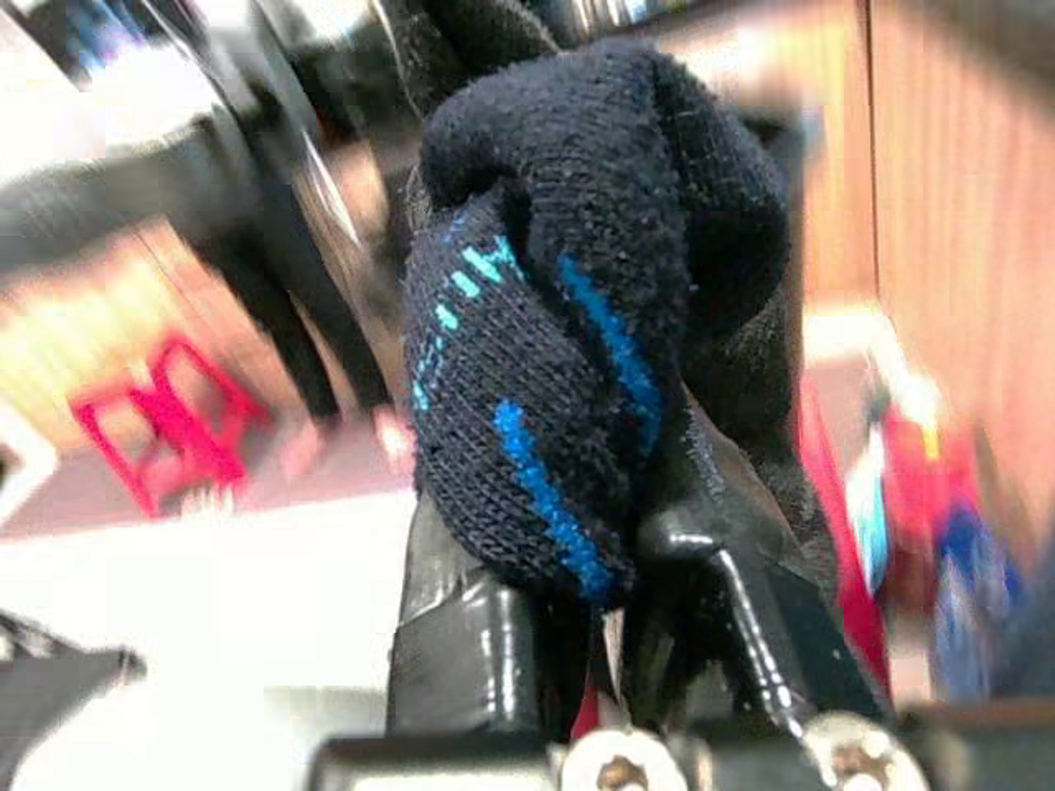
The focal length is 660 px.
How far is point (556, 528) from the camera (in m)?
0.056
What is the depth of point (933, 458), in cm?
96.7
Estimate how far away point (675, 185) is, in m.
0.060
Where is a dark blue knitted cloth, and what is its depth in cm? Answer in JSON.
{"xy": [610, 206], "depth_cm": 5.6}
